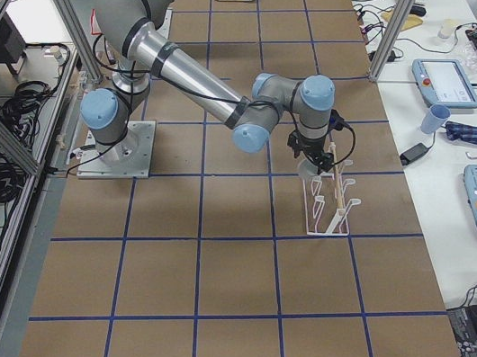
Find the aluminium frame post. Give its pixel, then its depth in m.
(406, 1), 1.113 m
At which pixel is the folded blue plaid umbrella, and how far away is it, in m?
(469, 133), 1.309 m
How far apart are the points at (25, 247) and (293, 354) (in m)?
1.683
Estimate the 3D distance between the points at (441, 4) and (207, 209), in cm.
176.0
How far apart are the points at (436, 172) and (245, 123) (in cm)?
92.4
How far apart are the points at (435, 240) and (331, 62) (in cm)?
84.4
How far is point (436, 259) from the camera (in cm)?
110.0
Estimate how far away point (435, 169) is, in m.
1.277
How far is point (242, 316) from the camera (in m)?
0.945
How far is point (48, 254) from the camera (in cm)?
103.7
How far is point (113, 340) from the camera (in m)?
0.916
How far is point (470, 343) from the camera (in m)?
0.913
